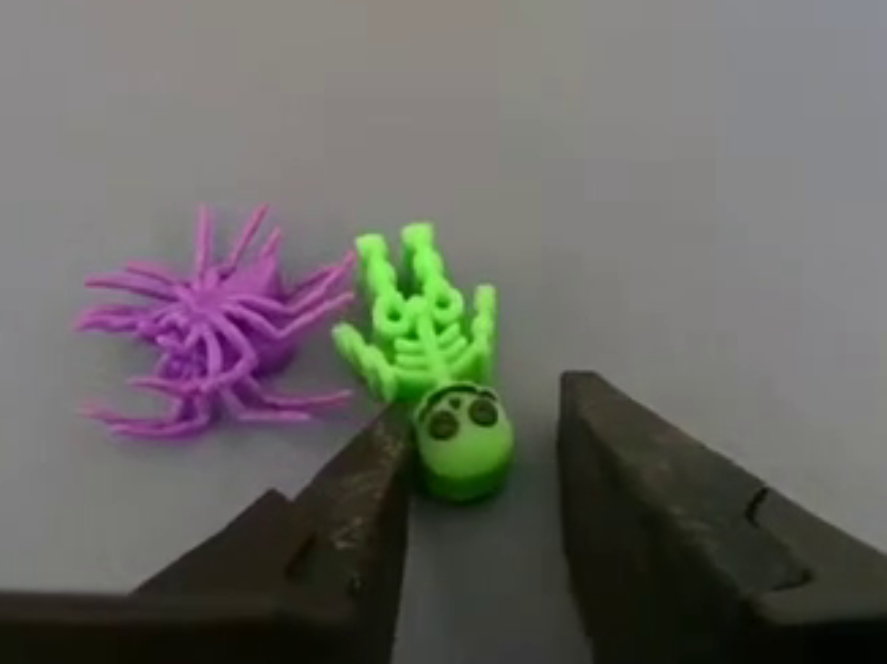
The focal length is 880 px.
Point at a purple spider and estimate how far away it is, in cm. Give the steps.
Location: (224, 322)
Opposite edges: (77, 322), (319, 322)
Apparent size = 319 - 77 = 242 px
Actual size: about 3.3 cm
Depth = focal length * actual size / apparent size = 880 * 3.3 / 242 = 12.0 cm
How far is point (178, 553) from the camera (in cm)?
10.2
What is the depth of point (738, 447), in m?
0.109
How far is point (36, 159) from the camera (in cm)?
13.4
